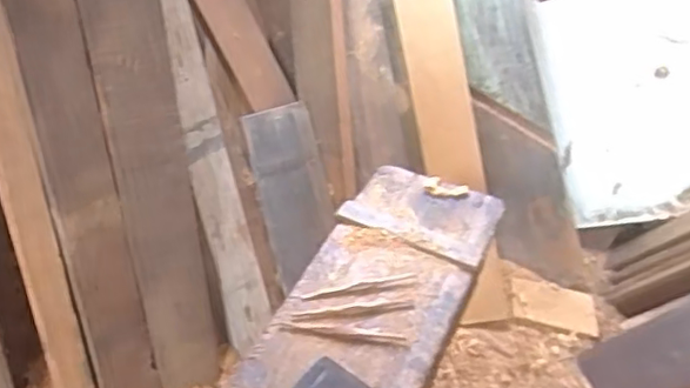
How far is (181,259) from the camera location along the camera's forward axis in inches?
44.43

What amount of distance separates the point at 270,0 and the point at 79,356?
0.748m

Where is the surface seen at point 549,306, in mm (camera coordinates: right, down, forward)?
(412, 231, 1548)

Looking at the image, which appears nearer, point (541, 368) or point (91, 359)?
point (91, 359)

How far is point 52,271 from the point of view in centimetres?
100.2

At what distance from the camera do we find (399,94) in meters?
1.401

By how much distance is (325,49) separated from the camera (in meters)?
1.290

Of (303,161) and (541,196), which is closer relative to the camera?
(303,161)

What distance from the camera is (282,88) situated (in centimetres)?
131.9

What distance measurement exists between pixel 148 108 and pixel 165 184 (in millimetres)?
137

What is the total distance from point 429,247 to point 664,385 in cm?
66.1

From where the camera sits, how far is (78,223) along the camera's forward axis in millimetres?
1006

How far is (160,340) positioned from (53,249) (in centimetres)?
29.4

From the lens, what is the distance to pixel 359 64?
1.324 m

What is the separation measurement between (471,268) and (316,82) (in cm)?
54.8

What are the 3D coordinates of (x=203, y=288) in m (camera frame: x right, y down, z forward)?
(-0.256, 0.168, 1.180)

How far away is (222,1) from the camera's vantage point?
50.15 inches

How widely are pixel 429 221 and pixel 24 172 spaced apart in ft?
1.964

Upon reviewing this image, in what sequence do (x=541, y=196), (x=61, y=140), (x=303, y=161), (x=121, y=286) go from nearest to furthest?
(x=61, y=140) → (x=121, y=286) → (x=303, y=161) → (x=541, y=196)

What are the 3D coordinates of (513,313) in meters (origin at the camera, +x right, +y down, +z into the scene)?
(0.333, 0.245, 1.519)

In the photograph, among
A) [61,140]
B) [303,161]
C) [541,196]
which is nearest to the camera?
[61,140]

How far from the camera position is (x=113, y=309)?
1096 millimetres

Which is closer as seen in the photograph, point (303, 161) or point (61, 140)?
point (61, 140)
